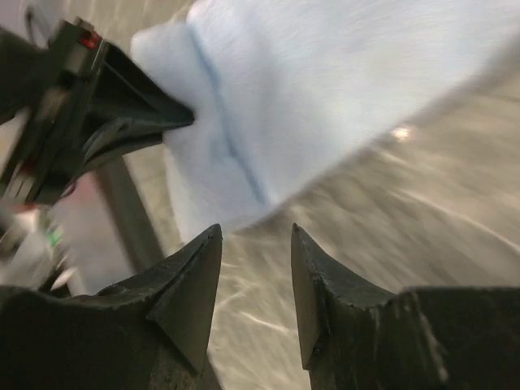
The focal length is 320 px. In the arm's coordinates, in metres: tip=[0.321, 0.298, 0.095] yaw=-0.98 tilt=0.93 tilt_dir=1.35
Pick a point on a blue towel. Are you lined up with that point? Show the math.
Blue towel: at (291, 83)
Where the gripper would land if lowered vertically: (343, 198)
Gap right in the picture ~ -0.042 m
Gap up in the picture ~ 0.073 m
Picture right, in the arm's axes = (cos(yaw), sin(yaw)) = (cos(-0.98), sin(-0.98)) = (0.557, -0.830)
Picture up, in the arm's axes = (-sin(yaw), cos(yaw)) = (0.830, 0.557)
Move = gap right * picture right + gap up * picture up = -0.042 * (0.557, -0.830) + 0.073 * (0.830, 0.557) = (0.037, 0.076) m
New position = tip + move = (0.321, 0.298) + (0.037, 0.076) = (0.358, 0.374) m
Length of the move = sqrt(0.037**2 + 0.076**2) = 0.085 m
Lined up (within 0.02 m)? 0.085 >= 0.02, so no
